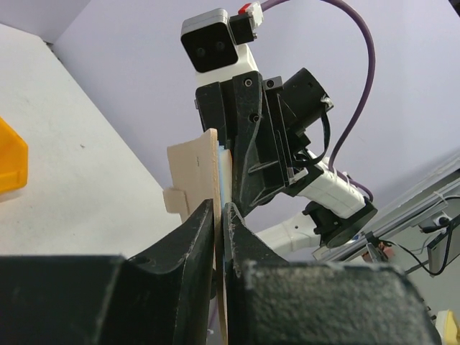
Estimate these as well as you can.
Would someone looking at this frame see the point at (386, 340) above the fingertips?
no
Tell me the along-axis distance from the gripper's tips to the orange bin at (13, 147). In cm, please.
21.0 centimeters
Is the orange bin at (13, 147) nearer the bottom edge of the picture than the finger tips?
no
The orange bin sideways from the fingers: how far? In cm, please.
32.0 centimeters to the left
